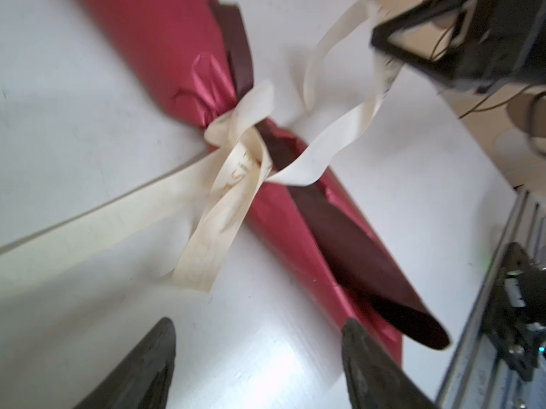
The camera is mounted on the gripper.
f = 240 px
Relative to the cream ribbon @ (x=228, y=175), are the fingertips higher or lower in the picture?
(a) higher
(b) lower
(b)
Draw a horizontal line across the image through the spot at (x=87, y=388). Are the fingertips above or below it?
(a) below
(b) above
(b)
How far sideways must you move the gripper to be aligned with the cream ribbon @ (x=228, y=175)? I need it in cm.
1.9 cm to the left.
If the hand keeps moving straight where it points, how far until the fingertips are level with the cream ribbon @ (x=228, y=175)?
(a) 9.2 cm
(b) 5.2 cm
(a)
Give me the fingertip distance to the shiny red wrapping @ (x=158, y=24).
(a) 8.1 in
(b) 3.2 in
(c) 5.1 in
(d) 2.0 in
(a)
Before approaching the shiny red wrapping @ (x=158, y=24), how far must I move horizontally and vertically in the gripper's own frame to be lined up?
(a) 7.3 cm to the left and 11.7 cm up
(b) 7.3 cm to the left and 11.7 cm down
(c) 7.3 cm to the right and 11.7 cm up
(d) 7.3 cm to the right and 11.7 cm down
(a)
